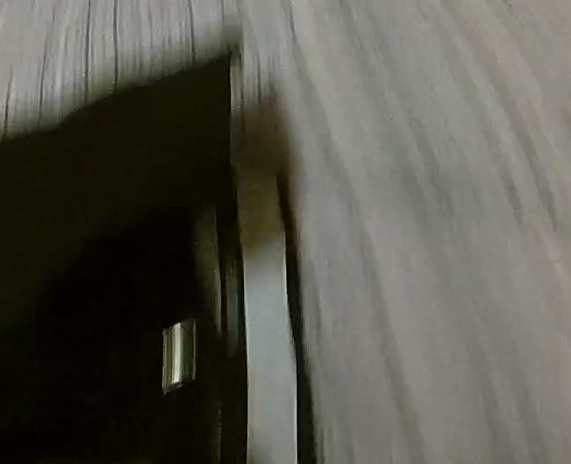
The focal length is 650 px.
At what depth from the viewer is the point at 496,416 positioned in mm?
199

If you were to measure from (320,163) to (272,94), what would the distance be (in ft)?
0.16

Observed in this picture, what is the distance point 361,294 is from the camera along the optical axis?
0.763 ft

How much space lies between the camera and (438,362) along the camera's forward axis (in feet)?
0.70

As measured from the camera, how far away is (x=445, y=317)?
220mm

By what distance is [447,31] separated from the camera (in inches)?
11.19

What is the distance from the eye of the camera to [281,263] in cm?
24.8

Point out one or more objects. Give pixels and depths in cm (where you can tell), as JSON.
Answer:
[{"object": "bedspread", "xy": [544, 166], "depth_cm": 23.8}, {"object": "small pale tag", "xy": [180, 354]}]

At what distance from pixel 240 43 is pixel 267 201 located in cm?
9.7

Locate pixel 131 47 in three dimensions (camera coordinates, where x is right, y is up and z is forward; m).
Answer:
(-0.079, 0.101, 0.343)

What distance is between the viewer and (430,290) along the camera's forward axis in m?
0.23

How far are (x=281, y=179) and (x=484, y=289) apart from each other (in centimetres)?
9.3

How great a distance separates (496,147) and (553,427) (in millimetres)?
107

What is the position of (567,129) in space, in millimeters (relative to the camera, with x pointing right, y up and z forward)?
(111, 43, 243)

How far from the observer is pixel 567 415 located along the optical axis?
19.3 cm
